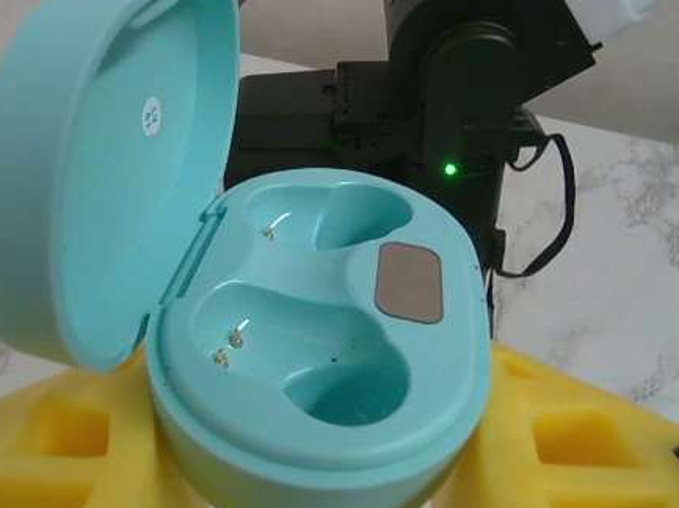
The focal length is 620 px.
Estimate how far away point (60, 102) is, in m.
0.062
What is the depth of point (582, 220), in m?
0.532
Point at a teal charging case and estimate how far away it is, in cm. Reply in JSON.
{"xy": [305, 306], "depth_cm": 8.4}
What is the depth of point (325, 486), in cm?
6.3
